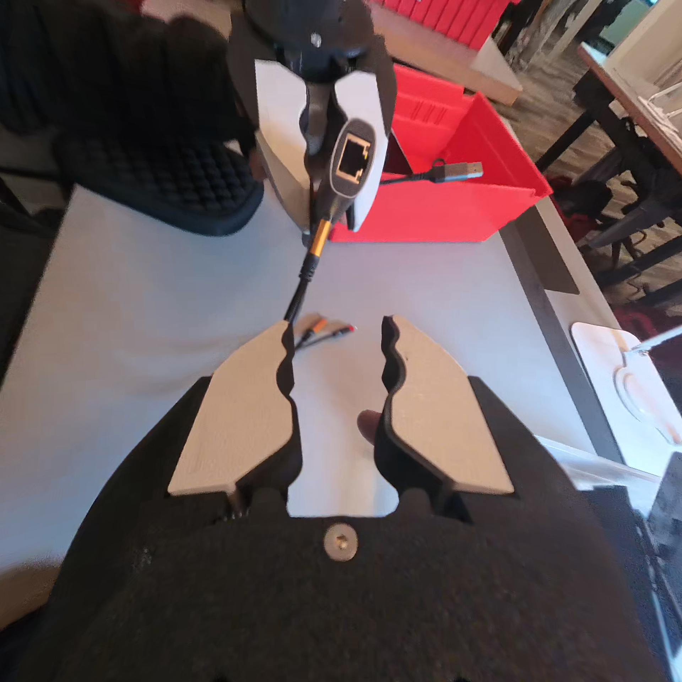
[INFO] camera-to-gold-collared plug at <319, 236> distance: 139 millimeters
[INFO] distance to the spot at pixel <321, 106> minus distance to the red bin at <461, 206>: -158 millimeters
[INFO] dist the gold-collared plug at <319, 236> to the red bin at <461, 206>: 278 millimeters
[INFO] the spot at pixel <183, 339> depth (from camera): 245 millimeters
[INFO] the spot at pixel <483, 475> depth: 64 millimeters
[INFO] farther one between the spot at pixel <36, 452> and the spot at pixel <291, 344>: The spot at pixel <36, 452>
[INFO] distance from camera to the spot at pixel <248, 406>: 82 millimeters
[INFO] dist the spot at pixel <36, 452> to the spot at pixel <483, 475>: 263 millimeters
